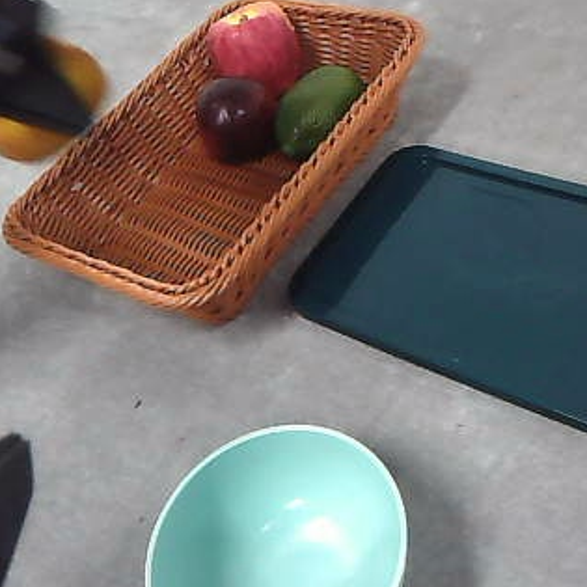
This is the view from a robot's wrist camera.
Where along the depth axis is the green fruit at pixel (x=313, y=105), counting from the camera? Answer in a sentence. Seen from the camera, the green fruit at pixel (x=313, y=105) lies at a depth of 58.1 centimetres.
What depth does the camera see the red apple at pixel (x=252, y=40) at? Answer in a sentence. The red apple at pixel (x=252, y=40) appears at a camera distance of 62.8 centimetres.
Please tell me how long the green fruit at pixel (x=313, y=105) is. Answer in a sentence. The estimated length of the green fruit at pixel (x=313, y=105) is 7.3 centimetres.
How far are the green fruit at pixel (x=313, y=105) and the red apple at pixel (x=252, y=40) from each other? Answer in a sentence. The vector from the green fruit at pixel (x=313, y=105) to the red apple at pixel (x=252, y=40) has a length of 8.8 centimetres.
